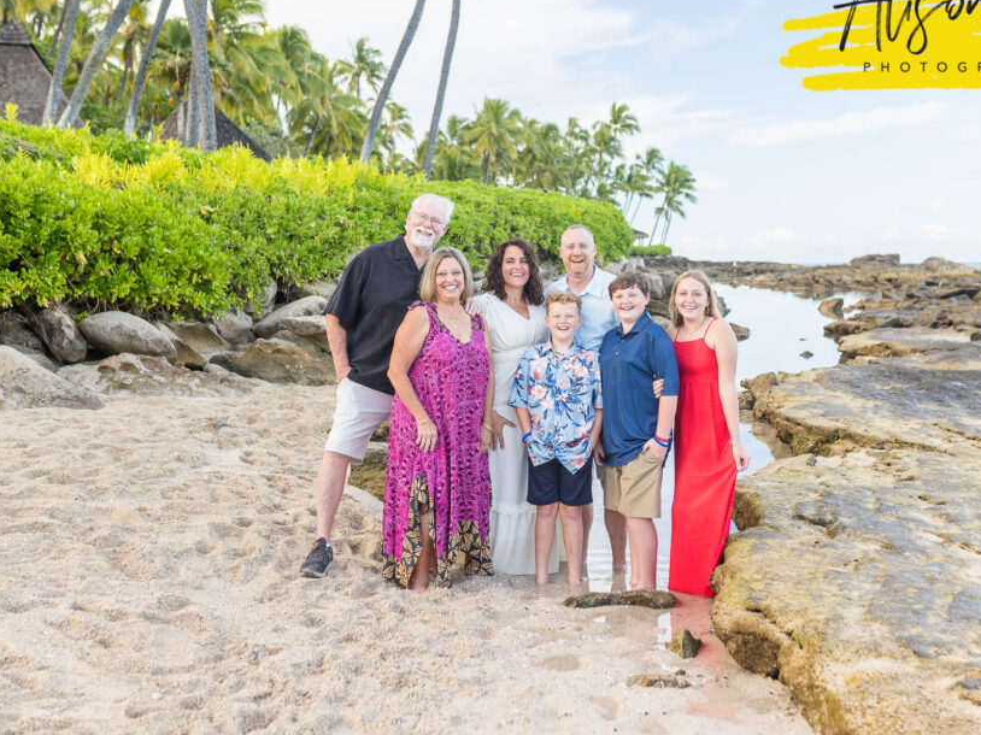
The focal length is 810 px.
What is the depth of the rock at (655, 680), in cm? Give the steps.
Edges: (627, 680), (690, 681)
Physical size ~ 28.0 cm
Apparent size = sqrt((690 - 627)**2 + (681 - 680)**2) = 63 px
Depth = focal length * physical size / apparent size = 810 * 28.0 / 63 = 360.0 cm
